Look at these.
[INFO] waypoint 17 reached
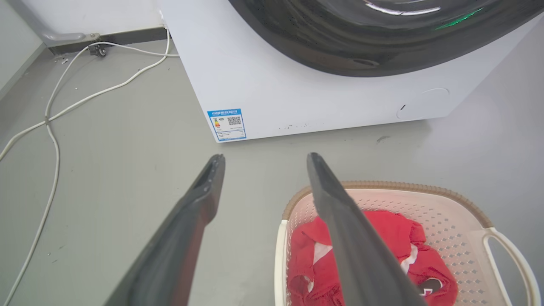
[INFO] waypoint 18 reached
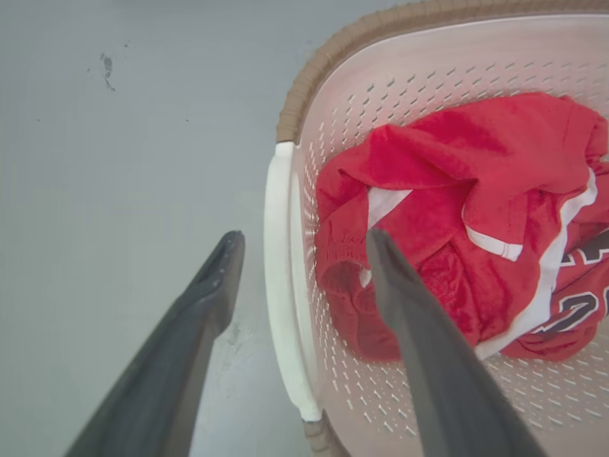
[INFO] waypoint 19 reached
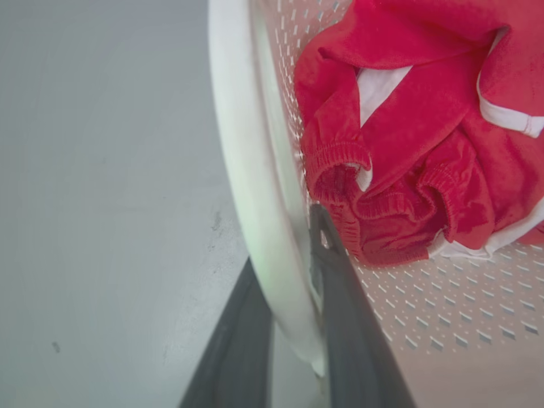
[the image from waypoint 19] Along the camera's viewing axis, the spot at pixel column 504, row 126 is 0.151 metres out.
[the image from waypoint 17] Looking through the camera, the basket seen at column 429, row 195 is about 0.308 metres away.
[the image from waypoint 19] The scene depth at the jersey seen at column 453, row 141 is 0.170 metres.
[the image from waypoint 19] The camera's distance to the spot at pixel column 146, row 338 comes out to 0.354 metres.
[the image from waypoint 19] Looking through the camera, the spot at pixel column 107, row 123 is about 0.317 metres away.
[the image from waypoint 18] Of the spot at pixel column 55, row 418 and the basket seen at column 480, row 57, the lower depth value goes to the basket seen at column 480, row 57.
